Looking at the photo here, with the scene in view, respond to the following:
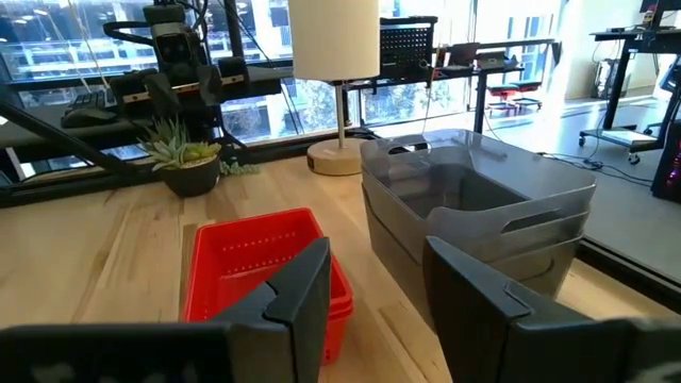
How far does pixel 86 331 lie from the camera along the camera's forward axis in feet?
0.11

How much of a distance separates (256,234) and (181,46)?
337mm

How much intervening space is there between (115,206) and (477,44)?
3.31 m

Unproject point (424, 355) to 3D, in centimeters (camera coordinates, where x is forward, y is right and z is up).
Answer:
(27.8, 6.3, -13.2)

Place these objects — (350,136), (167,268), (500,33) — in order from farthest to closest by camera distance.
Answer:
(500,33)
(350,136)
(167,268)

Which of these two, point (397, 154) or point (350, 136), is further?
point (350, 136)

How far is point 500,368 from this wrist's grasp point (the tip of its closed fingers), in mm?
51

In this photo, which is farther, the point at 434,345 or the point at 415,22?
the point at 415,22

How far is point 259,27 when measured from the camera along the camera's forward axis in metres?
2.91

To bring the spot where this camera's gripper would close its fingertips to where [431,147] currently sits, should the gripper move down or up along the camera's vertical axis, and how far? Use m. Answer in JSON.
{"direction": "up", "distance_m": 0.075}

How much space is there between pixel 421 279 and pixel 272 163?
1.659 feet

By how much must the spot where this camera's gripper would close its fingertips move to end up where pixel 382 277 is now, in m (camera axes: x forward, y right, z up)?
(0.262, 0.028, -0.072)

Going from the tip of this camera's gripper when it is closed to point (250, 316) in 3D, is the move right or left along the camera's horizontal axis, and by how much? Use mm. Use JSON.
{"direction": "left", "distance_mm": 27}

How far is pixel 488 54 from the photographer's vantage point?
3162 millimetres

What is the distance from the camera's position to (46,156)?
79.7cm

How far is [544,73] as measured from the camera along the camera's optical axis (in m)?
4.17

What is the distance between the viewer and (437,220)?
0.804 feet

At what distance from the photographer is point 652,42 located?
2878 millimetres

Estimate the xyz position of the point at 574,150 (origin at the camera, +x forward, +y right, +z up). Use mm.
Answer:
(3393, 2254, 417)

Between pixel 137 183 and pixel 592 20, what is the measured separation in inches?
199.11

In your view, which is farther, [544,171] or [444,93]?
[444,93]

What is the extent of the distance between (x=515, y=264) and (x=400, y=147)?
211mm

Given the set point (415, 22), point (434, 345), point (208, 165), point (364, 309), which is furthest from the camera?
point (415, 22)

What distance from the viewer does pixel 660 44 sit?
9.252ft

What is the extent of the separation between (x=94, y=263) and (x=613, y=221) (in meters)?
2.65

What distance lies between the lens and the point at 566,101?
4.33 m

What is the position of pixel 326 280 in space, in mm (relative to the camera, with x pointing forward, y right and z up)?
(88, -5, -22)
